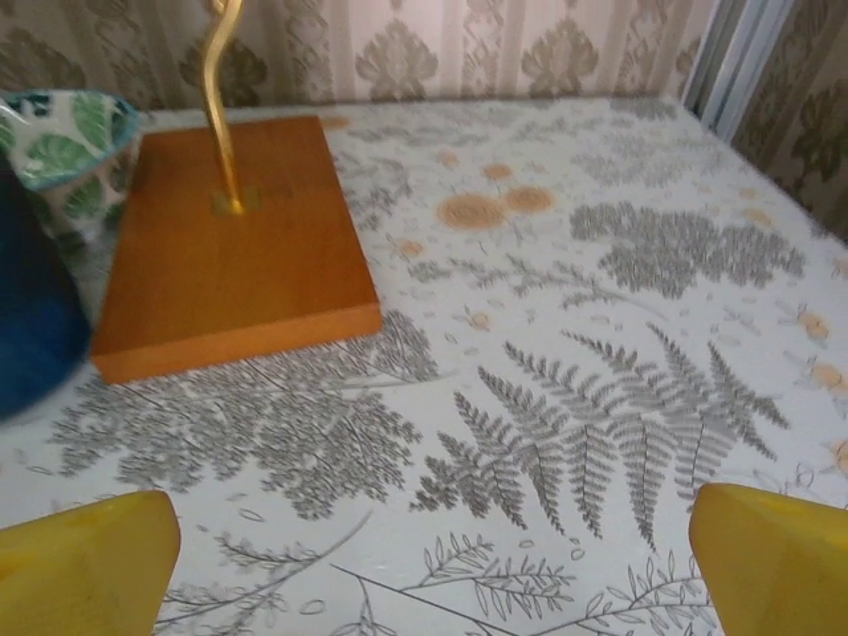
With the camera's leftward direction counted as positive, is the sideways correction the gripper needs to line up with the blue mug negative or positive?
Positive

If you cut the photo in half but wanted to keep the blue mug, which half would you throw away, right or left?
Right

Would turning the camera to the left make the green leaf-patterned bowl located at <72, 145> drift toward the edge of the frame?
No

